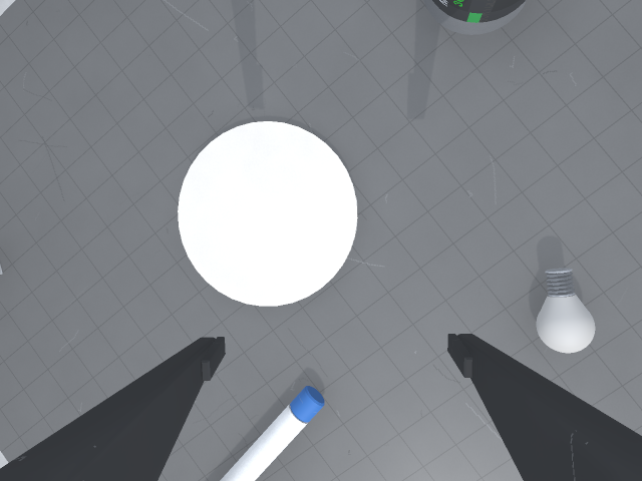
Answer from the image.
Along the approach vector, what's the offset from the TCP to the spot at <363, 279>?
about 4.1 in
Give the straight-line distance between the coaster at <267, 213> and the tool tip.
about 4.7 in
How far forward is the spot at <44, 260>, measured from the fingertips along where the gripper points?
about 5.1 in
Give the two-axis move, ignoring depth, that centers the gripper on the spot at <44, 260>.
left by 6.7 in, up by 0.0 in
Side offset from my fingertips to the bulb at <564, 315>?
right by 4.1 in
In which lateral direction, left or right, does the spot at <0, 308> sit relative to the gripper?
left
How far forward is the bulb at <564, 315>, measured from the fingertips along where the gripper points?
about 2.7 in
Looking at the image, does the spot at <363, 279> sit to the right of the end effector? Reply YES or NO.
YES
